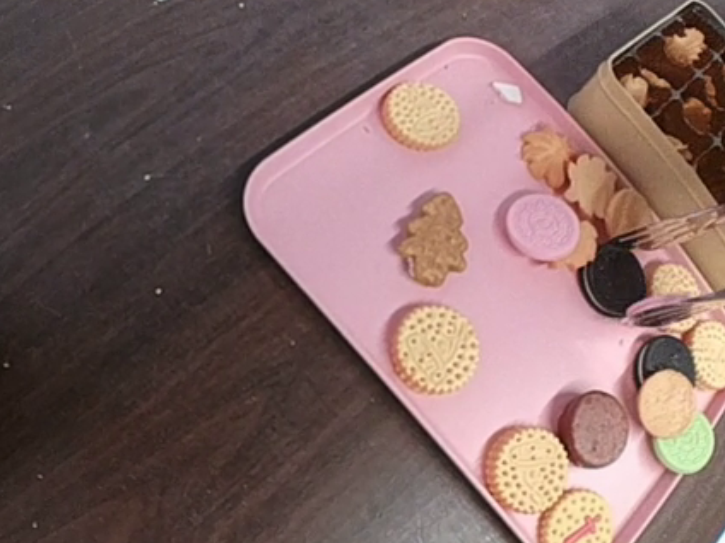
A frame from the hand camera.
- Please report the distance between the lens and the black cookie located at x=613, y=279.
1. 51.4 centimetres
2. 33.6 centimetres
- 2.
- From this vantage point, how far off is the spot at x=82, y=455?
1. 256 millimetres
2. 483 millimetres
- 1.
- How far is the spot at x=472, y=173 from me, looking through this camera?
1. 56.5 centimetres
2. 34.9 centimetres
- 2.
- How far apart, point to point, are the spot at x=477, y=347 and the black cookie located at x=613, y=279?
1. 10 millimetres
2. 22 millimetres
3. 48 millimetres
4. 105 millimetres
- 4.
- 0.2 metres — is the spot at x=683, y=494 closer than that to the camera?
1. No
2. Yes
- 1.
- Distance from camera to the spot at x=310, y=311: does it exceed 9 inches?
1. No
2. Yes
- 2.
